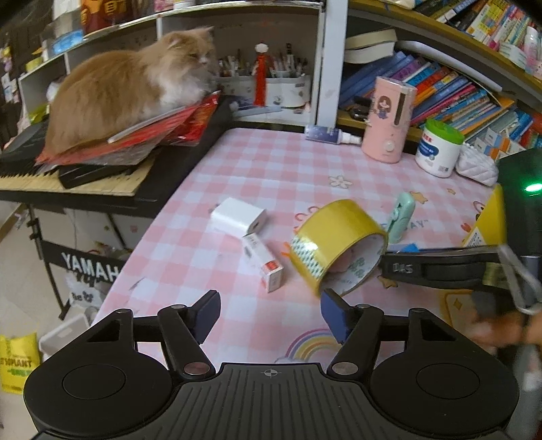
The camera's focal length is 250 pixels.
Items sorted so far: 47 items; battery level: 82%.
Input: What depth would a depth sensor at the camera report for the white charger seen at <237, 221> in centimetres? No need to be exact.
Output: 28 centimetres
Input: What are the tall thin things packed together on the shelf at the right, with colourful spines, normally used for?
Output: They are books, normally used for reading.
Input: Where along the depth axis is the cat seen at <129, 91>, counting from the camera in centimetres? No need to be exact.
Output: 38 centimetres
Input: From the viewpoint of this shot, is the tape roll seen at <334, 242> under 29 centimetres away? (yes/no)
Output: yes
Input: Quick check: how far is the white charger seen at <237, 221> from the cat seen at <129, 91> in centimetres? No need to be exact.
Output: 37 centimetres
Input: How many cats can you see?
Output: Just one cat.
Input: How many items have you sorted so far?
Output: I have sorted 47 items so far.
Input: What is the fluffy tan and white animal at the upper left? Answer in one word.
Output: Cat
